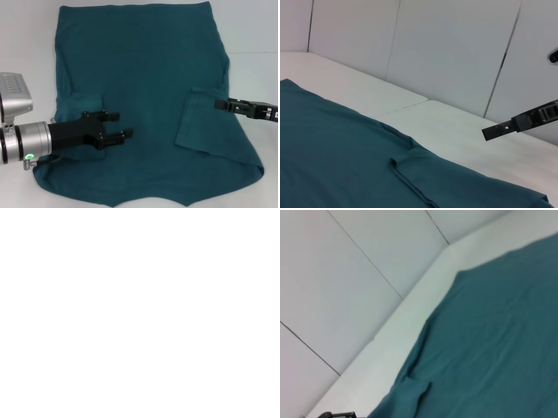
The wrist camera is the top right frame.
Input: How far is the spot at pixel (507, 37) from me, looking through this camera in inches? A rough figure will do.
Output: Looks like 30 inches.
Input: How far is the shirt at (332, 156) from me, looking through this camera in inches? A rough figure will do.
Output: Looks like 16 inches.
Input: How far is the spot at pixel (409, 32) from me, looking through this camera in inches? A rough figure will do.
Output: Looks like 35 inches.
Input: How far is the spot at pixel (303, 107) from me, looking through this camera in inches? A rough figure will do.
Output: Looks like 22 inches.
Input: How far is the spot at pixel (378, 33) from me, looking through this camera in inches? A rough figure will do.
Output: Looks like 37 inches.
